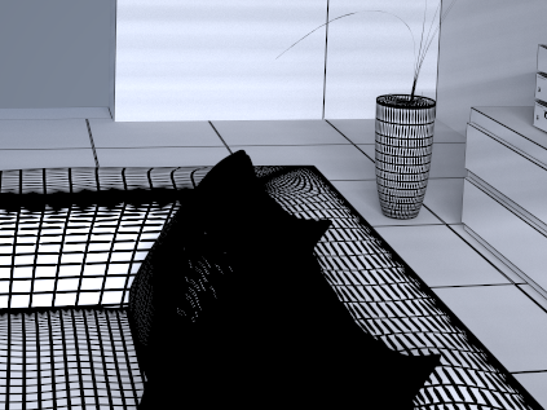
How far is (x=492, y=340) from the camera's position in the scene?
3.25 m

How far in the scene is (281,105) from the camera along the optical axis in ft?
19.0

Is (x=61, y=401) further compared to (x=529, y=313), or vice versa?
(x=529, y=313)

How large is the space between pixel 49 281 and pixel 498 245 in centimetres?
178

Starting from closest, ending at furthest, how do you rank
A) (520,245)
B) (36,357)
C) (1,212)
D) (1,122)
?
(36,357)
(1,212)
(520,245)
(1,122)

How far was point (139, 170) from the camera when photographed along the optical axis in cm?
269

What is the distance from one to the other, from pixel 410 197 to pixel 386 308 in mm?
2272

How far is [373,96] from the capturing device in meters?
5.88

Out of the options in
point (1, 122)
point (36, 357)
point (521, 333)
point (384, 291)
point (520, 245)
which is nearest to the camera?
point (384, 291)

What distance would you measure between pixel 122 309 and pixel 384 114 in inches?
70.8

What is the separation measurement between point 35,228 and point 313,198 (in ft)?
1.99

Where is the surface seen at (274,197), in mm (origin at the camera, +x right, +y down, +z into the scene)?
(3, -19, 2535)

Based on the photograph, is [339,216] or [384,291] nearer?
[384,291]

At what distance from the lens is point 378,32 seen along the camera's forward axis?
5.78m

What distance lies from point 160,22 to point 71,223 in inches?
124

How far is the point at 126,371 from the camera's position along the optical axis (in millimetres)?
2285

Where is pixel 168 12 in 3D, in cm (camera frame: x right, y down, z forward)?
(-52, -94, 553)

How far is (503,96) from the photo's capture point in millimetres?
5120

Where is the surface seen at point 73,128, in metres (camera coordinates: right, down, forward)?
(-0.96, -0.36, 5.46)

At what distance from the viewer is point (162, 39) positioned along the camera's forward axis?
5560mm

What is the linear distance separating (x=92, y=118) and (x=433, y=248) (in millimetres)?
2329

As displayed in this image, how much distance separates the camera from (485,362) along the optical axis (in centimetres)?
176
